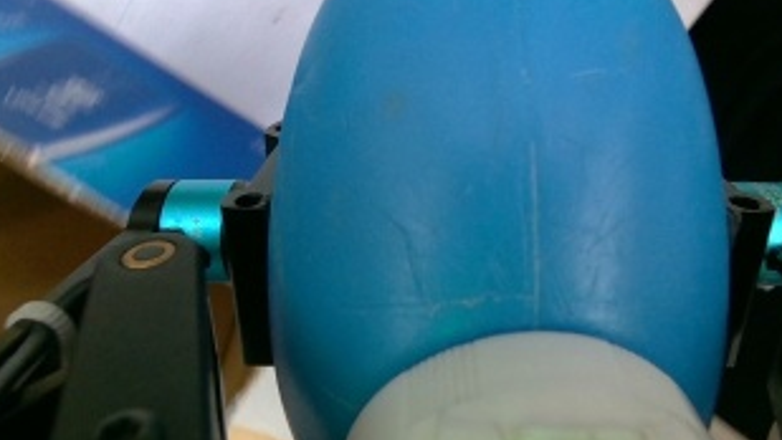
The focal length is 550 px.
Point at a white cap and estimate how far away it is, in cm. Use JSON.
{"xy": [532, 388], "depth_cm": 5.2}
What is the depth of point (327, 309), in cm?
6.4
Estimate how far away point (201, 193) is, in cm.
8.8
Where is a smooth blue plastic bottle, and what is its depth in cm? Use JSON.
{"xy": [499, 198], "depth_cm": 6.4}
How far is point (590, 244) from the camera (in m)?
0.06
